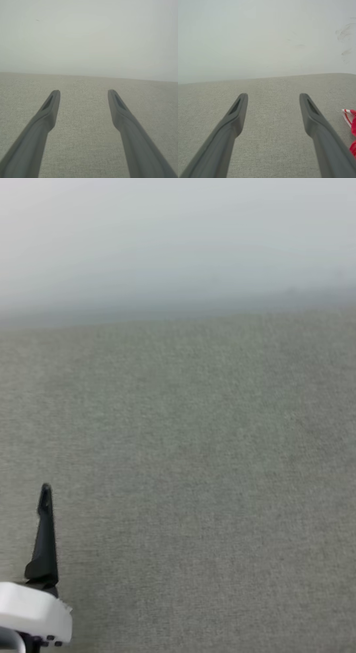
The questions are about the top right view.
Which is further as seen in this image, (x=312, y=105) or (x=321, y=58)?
(x=321, y=58)

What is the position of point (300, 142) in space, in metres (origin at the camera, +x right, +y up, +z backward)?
(0.062, -0.099, -0.236)

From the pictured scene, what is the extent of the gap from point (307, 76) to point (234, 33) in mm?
359

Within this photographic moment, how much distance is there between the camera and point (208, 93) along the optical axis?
1.360 ft

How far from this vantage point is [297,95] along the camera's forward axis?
35.9 cm

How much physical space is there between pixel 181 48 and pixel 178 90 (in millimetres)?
258

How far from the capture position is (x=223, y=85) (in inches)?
18.12

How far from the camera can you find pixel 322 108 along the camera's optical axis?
30.5cm

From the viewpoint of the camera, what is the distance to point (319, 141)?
0.07 m

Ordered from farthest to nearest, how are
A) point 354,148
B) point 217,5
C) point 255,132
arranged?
1. point 217,5
2. point 255,132
3. point 354,148

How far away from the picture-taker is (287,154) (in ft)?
0.73

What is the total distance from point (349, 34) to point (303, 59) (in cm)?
21.6

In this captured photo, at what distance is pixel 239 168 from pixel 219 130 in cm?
17.4

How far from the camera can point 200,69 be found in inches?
26.17

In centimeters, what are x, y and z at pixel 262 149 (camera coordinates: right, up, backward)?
(-0.8, -10.8, -23.3)

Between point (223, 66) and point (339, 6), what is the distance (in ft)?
1.86

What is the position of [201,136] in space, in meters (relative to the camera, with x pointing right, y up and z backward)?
(-0.133, -0.097, -0.269)

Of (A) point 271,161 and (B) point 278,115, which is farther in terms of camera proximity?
(B) point 278,115

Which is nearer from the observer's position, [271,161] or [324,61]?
[271,161]

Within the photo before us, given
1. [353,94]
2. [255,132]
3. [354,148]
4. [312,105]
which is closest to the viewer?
[312,105]

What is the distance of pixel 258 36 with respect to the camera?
0.57 meters

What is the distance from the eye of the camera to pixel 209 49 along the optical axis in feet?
2.00

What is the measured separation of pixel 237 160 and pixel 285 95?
20.1 centimetres
